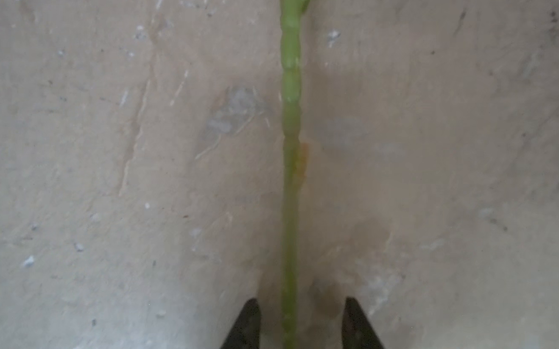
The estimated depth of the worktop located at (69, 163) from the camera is 10 cm.
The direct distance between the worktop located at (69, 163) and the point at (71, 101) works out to 2 cm.
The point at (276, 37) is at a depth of 10 cm.
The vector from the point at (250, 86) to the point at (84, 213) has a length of 7 cm.
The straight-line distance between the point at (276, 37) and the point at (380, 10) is 4 cm.
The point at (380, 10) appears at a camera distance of 10 cm.
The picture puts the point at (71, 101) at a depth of 10 cm.
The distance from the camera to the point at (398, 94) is 10 cm.
